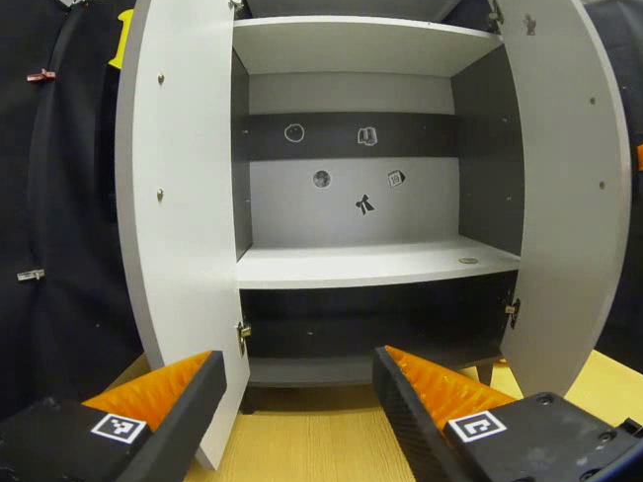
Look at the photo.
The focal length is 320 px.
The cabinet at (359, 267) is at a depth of 506 mm.
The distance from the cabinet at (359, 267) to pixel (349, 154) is 315 mm.
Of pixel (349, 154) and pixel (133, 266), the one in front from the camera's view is pixel (133, 266).
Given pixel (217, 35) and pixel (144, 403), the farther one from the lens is pixel (217, 35).
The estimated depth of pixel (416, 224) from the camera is 724 mm.
